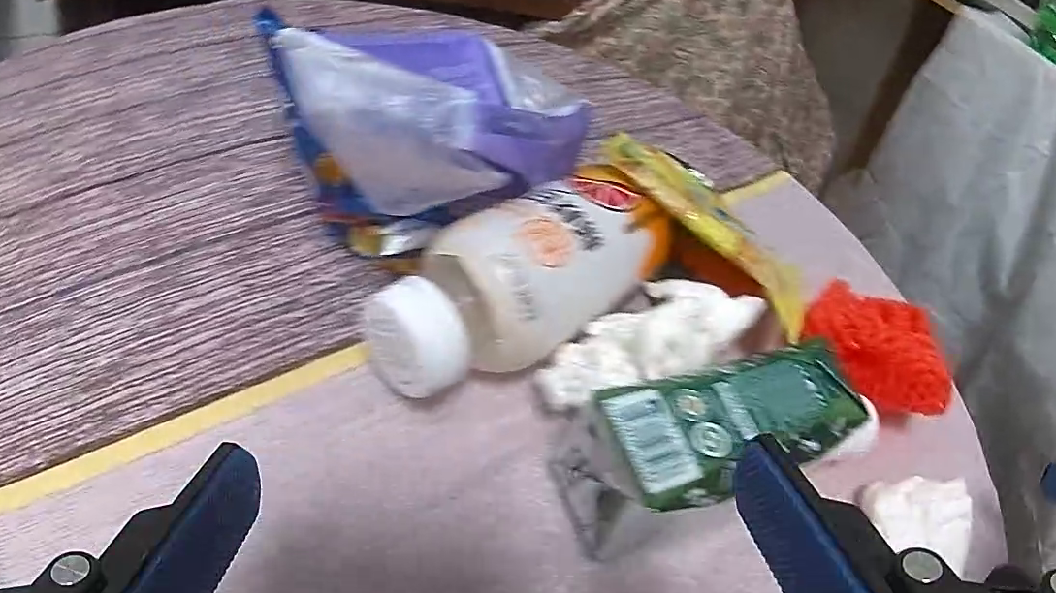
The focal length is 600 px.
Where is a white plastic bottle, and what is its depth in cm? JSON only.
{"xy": [496, 295], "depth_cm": 19.5}
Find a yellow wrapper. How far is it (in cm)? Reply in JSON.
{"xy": [698, 198], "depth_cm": 26.1}
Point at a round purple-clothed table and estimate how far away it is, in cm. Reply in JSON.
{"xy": [12, 246], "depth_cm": 21.8}
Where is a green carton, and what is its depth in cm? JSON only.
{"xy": [727, 430], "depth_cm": 17.0}
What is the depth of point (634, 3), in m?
0.731
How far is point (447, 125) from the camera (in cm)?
18.0
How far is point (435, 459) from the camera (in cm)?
20.0
